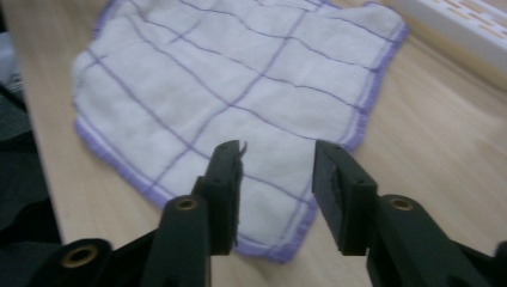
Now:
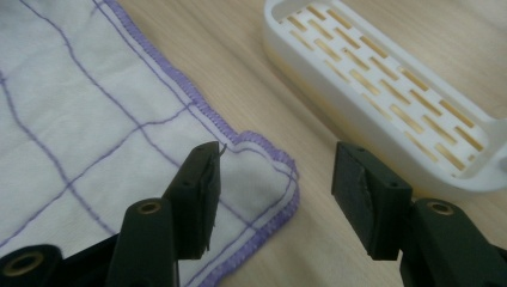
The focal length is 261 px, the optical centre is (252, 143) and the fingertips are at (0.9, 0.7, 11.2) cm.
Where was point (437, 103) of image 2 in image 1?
out of view
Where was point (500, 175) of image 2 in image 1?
out of view
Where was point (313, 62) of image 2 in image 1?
[438, 9]
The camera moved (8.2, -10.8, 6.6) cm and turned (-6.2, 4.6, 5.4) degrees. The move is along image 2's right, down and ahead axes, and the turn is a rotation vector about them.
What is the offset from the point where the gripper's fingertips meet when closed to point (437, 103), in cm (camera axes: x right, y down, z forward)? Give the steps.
In image 1: out of view, so can't triangulate
Depth by eye ≈ 15.2 cm
Right of the camera = (x - centre x) × depth / focal length = (437 - 252) × 15.2 / 261 = 10.8 cm
Down from the camera = (y - centre y) × depth / focal length = (103 - 143) × 15.2 / 261 = -2.3 cm
From the fingertips = (right, down, depth) - fingertips = (10.8, -2.3, 15.2) - (0.9, 0.7, 11.2) = (9.9, -3.0, 4.0) cm
Between the fingers? no
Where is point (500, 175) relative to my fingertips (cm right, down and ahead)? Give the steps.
In image 1: out of view, so can't triangulate
Depth by eye ≈ 12.0 cm
Right of the camera = (x - centre x) × depth / focal length = (500 - 252) × 12.0 / 261 = 11.4 cm
Down from the camera = (y - centre y) × depth / focal length = (175 - 143) × 12.0 / 261 = 1.5 cm
From the fingertips = (right, down, depth) - fingertips = (11.4, 1.5, 12.0) - (0.9, 0.7, 11.2) = (10.5, 0.8, 0.8) cm
Between the fingers? no
